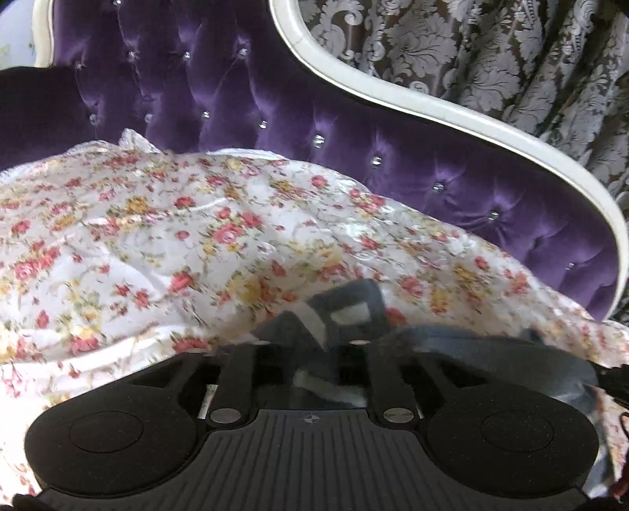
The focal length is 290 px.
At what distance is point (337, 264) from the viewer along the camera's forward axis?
9.87 inches

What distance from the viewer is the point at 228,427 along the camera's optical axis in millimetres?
57

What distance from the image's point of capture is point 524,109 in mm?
309

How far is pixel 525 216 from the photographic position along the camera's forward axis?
33.8cm

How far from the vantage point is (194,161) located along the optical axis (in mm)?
355

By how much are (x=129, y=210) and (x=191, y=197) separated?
7.2 centimetres

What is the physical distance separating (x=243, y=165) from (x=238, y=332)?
0.261 meters

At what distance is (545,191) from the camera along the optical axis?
0.318 m

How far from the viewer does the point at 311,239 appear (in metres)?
0.275

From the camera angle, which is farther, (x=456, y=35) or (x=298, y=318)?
(x=456, y=35)

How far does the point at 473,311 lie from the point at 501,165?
0.223m

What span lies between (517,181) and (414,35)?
25.9cm

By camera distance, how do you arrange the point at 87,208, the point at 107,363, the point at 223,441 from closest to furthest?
the point at 223,441
the point at 107,363
the point at 87,208

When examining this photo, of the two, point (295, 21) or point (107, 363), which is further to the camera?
point (295, 21)

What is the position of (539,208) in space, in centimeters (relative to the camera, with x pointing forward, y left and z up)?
(32.6, -33.2, 7.9)

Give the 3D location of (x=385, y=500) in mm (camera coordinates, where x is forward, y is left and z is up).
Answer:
(37, -13, -41)

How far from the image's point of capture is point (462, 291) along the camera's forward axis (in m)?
0.284

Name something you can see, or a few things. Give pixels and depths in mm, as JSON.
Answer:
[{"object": "floral sheet", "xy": [157, 243], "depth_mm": 230}]
